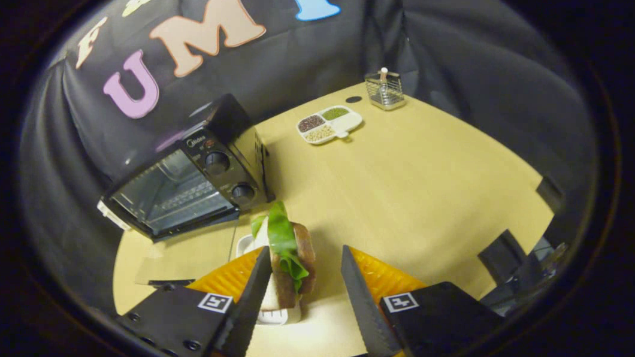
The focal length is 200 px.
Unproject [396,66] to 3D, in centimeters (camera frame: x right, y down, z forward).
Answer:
(34.9, -55.7, 67.2)

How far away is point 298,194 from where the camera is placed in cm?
35.0

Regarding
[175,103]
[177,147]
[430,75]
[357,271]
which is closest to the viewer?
[357,271]

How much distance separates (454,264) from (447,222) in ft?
0.229

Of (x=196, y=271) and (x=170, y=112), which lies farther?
(x=170, y=112)

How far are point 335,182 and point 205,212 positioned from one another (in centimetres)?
25.1

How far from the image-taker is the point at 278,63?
557mm

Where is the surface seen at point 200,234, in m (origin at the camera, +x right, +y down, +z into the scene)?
(-0.241, 0.135, 0.340)

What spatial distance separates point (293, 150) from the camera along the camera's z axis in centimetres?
46.4

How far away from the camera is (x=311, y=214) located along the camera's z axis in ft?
1.005

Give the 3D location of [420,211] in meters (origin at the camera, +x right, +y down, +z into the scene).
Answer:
(0.145, 0.054, 0.245)

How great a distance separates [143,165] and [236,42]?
0.554 m

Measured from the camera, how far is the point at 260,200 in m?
0.321

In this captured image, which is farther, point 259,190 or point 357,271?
point 259,190

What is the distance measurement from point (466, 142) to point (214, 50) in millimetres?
785

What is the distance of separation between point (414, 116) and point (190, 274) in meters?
0.630

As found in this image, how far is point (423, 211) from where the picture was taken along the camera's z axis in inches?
9.61

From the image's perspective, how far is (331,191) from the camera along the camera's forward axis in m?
0.332

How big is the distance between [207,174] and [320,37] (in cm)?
63.5

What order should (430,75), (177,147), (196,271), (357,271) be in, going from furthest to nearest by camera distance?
1. (430,75)
2. (196,271)
3. (177,147)
4. (357,271)

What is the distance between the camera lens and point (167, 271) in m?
0.271

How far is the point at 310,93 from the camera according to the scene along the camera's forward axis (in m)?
0.663
